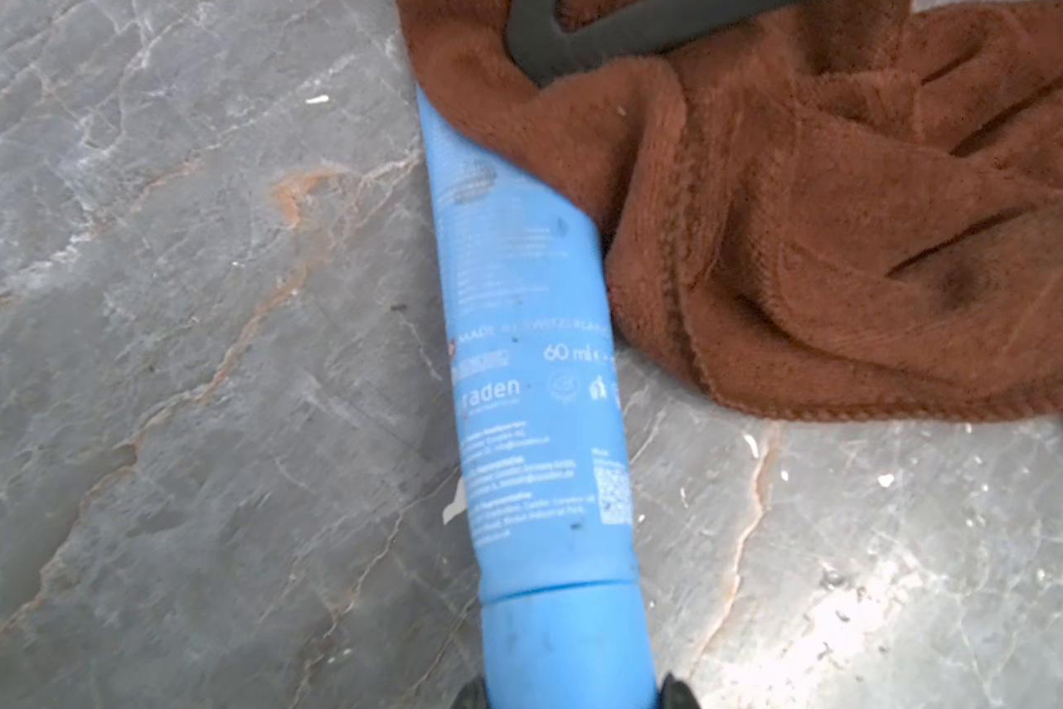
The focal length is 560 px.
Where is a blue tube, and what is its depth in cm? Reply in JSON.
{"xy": [568, 661], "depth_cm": 8.3}
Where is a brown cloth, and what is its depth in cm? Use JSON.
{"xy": [949, 211], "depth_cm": 14.3}
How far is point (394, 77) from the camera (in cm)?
15.1
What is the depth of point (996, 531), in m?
0.139
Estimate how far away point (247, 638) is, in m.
0.120
